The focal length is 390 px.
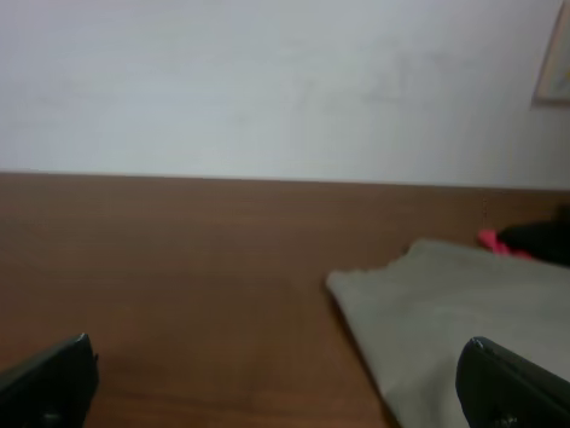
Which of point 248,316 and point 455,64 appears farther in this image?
point 455,64

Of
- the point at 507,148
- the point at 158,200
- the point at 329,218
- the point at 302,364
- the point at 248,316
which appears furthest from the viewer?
the point at 507,148

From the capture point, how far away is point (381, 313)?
327 millimetres

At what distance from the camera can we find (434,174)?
625 millimetres

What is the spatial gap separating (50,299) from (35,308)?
0.051 feet

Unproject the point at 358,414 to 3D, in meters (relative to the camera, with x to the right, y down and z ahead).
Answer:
(0.051, 0.141, 0.276)

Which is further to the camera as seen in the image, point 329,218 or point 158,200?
point 158,200

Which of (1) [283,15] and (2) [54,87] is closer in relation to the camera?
(1) [283,15]

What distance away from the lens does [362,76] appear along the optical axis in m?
0.561

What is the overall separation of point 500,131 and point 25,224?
679 millimetres

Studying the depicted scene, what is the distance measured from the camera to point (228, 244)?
1.526ft

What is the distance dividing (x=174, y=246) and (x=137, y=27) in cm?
31.7

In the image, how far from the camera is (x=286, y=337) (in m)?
0.338

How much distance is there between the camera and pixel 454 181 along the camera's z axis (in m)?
0.629

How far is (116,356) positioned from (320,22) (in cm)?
47.2

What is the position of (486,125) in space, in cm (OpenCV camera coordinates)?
(30.0, -13.2, 58.7)

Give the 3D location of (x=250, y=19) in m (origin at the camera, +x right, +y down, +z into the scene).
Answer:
(-0.047, -0.265, 0.531)

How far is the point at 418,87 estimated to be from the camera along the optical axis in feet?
1.857

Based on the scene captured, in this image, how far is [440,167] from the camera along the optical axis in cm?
61.9

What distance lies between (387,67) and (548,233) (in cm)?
29.7

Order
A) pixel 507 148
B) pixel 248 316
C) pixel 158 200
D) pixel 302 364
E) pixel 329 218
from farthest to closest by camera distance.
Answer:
pixel 507 148 → pixel 158 200 → pixel 329 218 → pixel 248 316 → pixel 302 364

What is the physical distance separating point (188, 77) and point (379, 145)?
303 mm

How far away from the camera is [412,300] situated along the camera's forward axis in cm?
33.5
